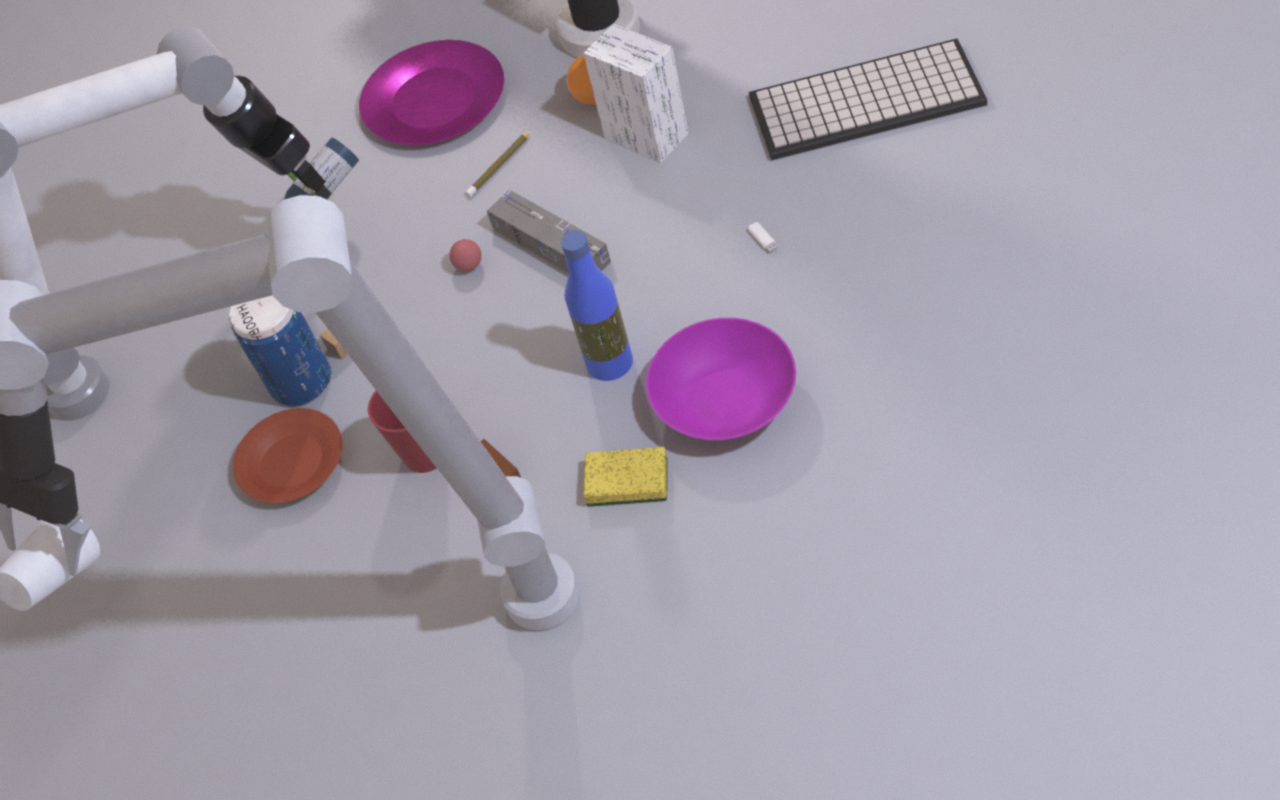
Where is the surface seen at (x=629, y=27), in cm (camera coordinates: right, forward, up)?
(-1.5, 226.4, 54.2)

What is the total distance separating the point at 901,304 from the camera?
76.00 inches

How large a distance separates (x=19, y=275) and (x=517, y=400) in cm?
61.4

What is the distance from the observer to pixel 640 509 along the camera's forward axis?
1817 millimetres

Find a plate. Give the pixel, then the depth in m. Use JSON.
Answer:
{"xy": [287, 455], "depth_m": 1.943}

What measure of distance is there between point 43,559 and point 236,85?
2.163 feet

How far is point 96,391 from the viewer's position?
202.8 centimetres

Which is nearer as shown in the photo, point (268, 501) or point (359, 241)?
point (268, 501)

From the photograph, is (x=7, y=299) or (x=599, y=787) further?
(x=599, y=787)

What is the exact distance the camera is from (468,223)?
2.131 meters

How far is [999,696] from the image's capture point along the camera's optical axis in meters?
1.613

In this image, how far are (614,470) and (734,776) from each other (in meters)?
0.397

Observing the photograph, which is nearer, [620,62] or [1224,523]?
[1224,523]

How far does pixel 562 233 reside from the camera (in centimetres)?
204.0

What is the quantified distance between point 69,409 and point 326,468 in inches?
14.91

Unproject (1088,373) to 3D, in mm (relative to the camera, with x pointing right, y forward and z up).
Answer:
(527, 1827, 31)

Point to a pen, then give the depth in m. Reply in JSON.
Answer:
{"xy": [497, 164], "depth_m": 2.176}

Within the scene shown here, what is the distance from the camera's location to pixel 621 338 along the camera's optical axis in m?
1.890

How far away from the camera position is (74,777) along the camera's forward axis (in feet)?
5.684
